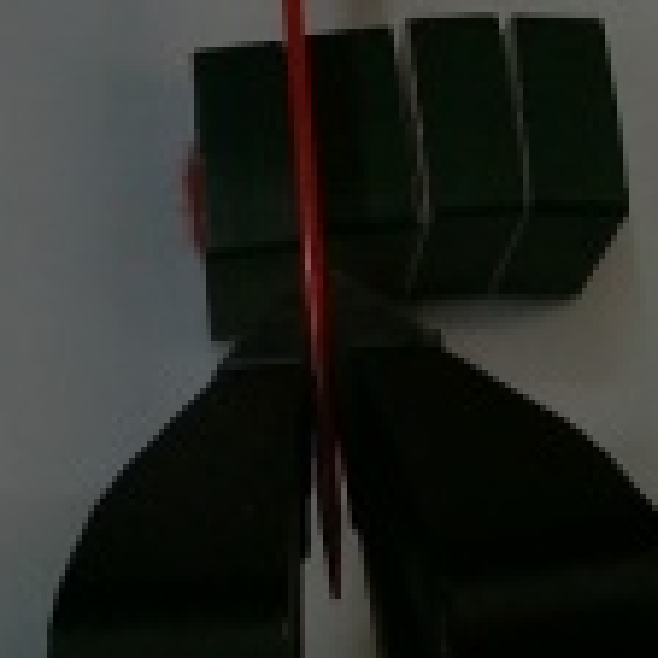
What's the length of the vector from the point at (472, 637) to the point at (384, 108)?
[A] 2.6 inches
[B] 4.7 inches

B

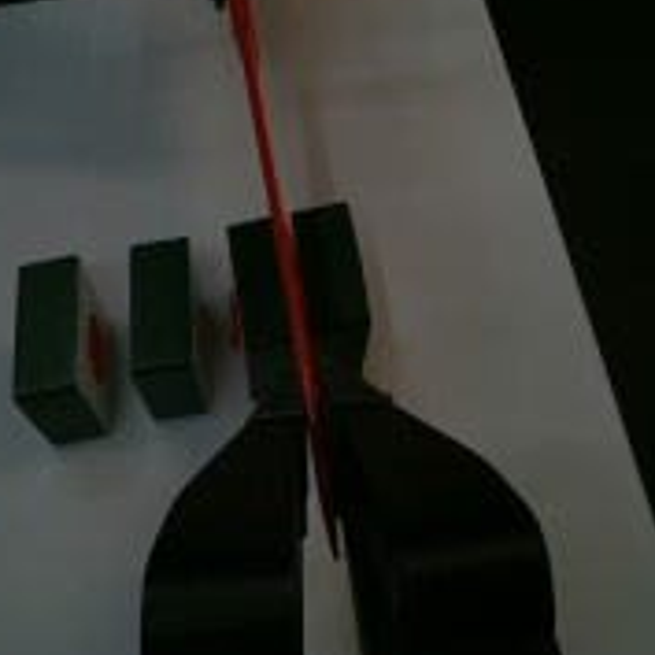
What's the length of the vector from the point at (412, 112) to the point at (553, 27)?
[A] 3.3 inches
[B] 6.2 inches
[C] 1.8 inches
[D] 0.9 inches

A

